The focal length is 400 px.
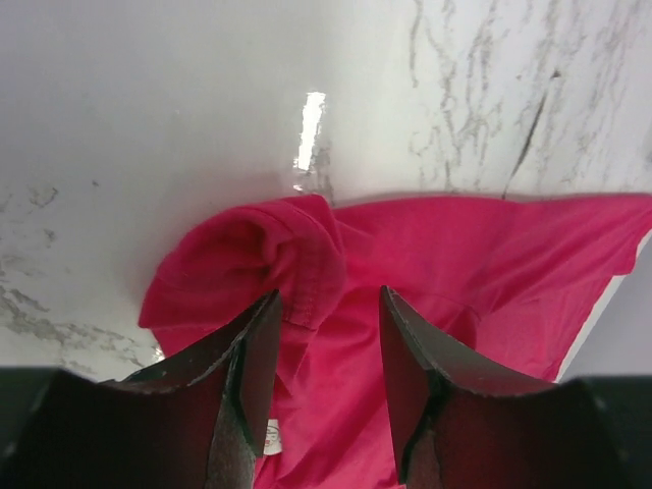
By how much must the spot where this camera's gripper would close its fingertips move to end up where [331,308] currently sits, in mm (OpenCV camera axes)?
(2, 6, 8)

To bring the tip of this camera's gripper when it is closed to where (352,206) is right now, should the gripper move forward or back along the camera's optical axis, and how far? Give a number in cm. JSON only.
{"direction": "forward", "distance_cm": 2.4}

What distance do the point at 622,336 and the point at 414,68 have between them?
771 mm

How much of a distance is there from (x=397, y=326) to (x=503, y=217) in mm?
180

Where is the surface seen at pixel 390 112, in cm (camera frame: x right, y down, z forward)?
(2.4, -5.4, 16.1)

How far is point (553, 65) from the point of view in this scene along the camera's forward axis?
216 millimetres

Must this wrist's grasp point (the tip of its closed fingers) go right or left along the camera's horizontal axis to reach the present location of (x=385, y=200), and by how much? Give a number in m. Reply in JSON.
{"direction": "right", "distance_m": 0.026}

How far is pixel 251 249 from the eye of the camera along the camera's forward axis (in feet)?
0.45

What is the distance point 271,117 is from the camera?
13.0cm

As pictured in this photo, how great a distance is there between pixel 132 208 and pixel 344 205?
84mm

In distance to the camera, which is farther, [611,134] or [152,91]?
[611,134]

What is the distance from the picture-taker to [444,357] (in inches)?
3.31

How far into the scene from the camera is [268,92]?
12.5cm

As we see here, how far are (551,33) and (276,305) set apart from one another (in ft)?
0.64

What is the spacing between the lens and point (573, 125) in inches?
10.46

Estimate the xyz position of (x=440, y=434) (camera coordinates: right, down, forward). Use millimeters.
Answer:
(18, 31, 64)

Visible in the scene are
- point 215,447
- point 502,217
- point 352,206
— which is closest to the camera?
point 215,447

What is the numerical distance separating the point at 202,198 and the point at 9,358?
73 mm

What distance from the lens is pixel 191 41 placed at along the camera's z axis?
105 mm

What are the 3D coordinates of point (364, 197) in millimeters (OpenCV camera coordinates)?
(14, -21, 175)

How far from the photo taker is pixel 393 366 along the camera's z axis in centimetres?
11.2

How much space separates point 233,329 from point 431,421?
0.05m

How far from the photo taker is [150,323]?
13.1 centimetres

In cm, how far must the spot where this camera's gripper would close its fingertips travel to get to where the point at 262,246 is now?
3.2

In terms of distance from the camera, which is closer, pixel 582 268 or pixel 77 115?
pixel 77 115

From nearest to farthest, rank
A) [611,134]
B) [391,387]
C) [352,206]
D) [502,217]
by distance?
[391,387] < [352,206] < [502,217] < [611,134]
